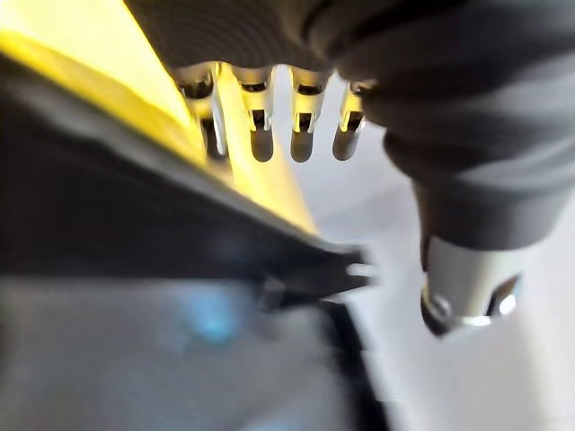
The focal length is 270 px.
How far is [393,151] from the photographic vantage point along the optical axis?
0.07m

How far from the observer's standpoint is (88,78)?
8.8 cm

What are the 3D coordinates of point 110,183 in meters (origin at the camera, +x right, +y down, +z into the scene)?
(-0.042, -0.009, 0.062)

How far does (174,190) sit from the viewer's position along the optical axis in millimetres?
73

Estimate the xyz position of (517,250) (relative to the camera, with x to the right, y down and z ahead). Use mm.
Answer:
(56, 7, 68)

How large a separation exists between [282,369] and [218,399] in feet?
0.14

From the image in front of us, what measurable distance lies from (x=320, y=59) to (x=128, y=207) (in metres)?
0.06

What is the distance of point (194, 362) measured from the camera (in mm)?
97

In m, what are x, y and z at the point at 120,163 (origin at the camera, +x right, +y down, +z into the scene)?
(-0.039, -0.013, 0.061)

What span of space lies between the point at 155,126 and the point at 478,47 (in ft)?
0.34

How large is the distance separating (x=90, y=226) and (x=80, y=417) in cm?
5.1

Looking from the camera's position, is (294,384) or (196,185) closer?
(196,185)

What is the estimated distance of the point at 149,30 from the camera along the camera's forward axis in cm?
6.7

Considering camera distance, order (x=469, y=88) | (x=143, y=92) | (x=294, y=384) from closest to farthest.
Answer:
(x=469, y=88) < (x=143, y=92) < (x=294, y=384)

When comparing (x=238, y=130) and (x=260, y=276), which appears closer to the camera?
(x=260, y=276)

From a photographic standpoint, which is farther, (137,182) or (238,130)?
(238,130)

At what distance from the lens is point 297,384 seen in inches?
6.03

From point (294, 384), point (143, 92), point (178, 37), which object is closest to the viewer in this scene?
point (178, 37)

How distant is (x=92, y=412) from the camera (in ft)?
0.24

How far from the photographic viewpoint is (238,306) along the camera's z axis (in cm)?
12.0

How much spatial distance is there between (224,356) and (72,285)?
2.43 inches

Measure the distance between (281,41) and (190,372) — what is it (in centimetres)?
10.6

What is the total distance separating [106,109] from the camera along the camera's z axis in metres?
0.06
